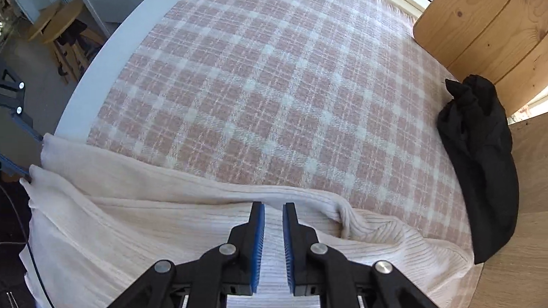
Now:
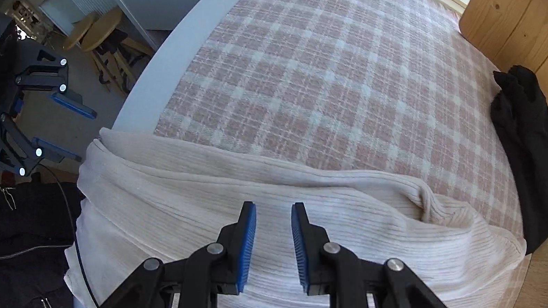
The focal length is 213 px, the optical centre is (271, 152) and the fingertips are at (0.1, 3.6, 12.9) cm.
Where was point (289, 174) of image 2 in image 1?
[204, 190]
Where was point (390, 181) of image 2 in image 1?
[302, 197]
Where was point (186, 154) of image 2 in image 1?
[111, 165]
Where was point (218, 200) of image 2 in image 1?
[140, 223]
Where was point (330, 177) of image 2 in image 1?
[242, 192]
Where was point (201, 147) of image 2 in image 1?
[122, 159]
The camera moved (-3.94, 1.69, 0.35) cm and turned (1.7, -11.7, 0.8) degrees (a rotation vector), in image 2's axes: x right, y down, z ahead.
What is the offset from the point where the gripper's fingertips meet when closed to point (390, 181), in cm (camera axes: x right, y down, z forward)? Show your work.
Same point in image 1: (302, 197)
Lens distortion: too large to triangulate
Depth by eye ≈ 15.6 cm
Right of the camera ≈ 9.9 cm
Down from the camera ≈ 2.4 cm
Offset = (right, down, depth) - fingertips = (9.9, 2.4, 15.6) - (0.1, 3.6, 12.9) = (9.8, -1.2, 2.7) cm
Is that point where the fingertips would close? no
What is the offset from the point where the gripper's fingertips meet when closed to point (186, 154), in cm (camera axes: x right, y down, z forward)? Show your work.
Same point in image 1: (111, 165)
Lens distortion: too large to triangulate
Depth by eye ≈ 18.1 cm
Right of the camera ≈ -7.6 cm
Down from the camera ≈ 0.2 cm
Offset = (right, down, depth) - fingertips = (-7.6, 0.2, 18.1) - (0.1, 3.6, 12.9) = (-7.7, -3.4, 5.2) cm
Is that point where the fingertips would close? no
